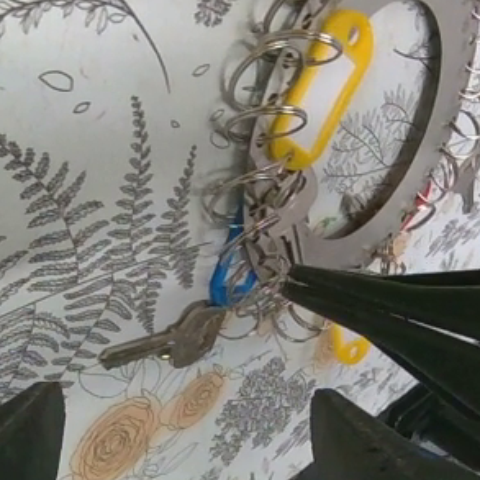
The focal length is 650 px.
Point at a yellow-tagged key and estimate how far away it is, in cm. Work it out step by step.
Position in the image: (325, 86)
Edges: (286, 158), (361, 14)
Apparent size = √((361 - 286)² + (158 - 14)²) = 162 px
Real size ≈ 4.7 cm
Depth = focal length × real size / apparent size = 650 × 4.7 / 162 = 18.9 cm
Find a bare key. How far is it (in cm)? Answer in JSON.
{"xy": [190, 338], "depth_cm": 22.1}
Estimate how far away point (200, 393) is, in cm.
25.0
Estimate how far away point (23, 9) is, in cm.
12.0
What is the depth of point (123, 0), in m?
0.135
